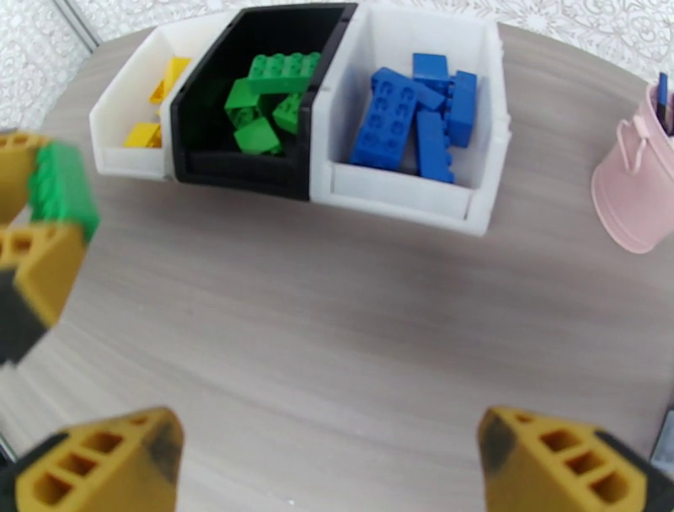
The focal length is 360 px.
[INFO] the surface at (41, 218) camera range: 10.1 cm
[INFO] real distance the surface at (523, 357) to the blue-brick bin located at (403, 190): 14.0 cm
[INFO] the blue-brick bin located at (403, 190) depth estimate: 21.7 cm
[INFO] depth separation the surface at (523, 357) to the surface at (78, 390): 4.2 cm
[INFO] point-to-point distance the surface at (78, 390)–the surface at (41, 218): 24.2 cm
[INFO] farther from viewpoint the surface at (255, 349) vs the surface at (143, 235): The surface at (143, 235)
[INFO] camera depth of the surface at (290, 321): 24.2 cm
